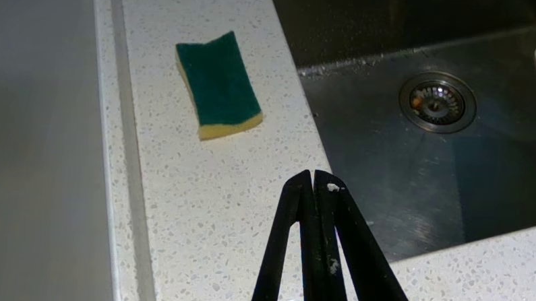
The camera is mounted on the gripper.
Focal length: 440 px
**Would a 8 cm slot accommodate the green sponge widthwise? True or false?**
true

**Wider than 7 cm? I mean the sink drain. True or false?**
true

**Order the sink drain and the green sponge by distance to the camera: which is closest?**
green sponge

